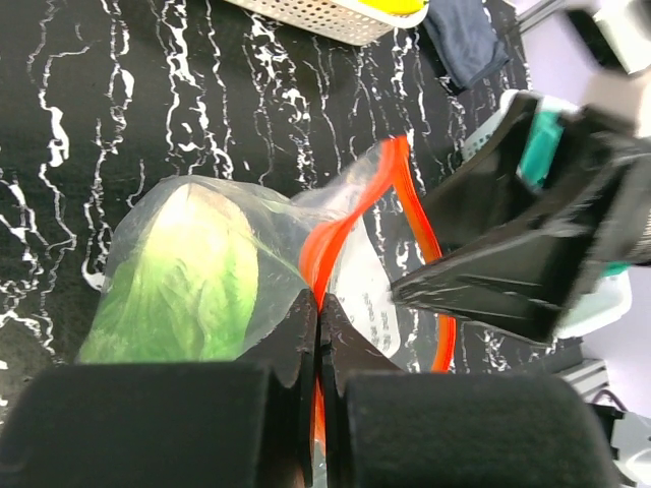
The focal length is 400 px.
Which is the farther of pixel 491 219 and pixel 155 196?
pixel 155 196

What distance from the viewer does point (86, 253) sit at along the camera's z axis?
0.327 metres

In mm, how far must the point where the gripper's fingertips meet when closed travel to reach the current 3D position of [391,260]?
368

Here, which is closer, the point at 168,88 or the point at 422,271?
the point at 422,271

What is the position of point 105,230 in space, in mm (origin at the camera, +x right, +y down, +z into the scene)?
(-190, -15, 338)

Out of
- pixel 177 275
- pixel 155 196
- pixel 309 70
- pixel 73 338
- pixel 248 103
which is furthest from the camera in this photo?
pixel 309 70

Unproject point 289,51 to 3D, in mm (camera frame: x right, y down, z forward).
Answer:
(-46, -239, 480)

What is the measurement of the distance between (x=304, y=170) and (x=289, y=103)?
8.3 cm

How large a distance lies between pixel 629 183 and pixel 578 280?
0.150ft

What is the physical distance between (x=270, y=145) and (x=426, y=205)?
23.6 centimetres

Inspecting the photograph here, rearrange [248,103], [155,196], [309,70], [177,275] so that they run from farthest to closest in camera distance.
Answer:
[309,70], [248,103], [155,196], [177,275]

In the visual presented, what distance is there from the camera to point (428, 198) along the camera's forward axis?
0.264 m

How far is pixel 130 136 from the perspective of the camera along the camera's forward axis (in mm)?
362

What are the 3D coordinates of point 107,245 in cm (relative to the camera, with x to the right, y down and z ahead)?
(-18.8, -0.2, 33.7)

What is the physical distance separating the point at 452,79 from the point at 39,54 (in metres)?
0.567

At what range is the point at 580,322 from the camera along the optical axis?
21.80 inches

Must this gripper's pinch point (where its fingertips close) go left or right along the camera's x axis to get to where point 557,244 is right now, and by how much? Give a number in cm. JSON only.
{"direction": "right", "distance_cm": 10.6}

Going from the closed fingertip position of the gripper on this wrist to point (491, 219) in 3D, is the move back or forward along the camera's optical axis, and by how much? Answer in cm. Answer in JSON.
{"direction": "forward", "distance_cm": 11.2}

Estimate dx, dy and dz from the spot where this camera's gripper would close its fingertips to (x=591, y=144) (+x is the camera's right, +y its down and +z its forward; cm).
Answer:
(11.2, -6.2, 1.4)

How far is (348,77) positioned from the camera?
20.75 inches

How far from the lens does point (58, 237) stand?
31.8 cm

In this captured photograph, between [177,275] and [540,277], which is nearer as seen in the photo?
[540,277]

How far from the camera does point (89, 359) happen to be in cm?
31.2

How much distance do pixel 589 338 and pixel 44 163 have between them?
92.6 cm

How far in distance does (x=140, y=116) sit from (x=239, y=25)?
6.62 inches

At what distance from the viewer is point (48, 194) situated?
0.319 m

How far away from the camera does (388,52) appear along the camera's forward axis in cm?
58.1
